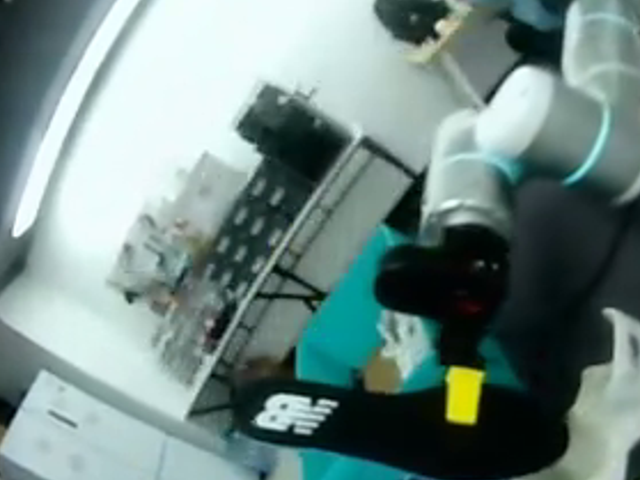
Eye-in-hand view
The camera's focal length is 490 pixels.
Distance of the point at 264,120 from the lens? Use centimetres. 277.1 cm
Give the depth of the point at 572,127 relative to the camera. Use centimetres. 43.4 cm
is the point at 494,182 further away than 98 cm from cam no
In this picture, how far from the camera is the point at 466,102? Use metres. 3.195 m
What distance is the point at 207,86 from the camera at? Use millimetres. 3136 mm
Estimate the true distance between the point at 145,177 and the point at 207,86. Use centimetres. 76.4 cm
